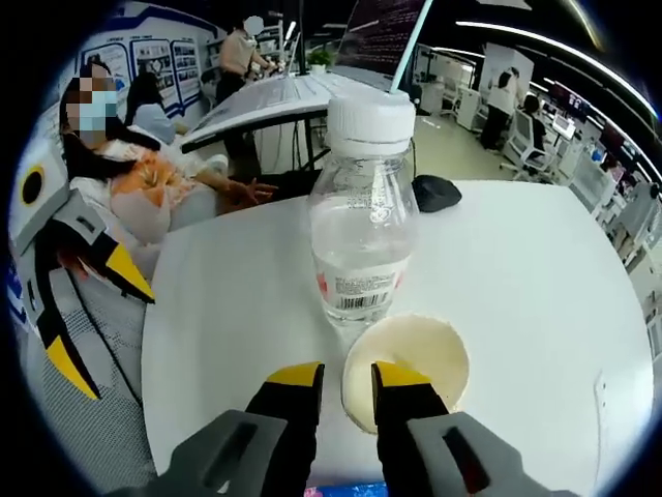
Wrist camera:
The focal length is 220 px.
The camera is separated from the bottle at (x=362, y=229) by 89mm.
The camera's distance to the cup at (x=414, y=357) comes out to 111mm.
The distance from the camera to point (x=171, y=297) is 204mm.
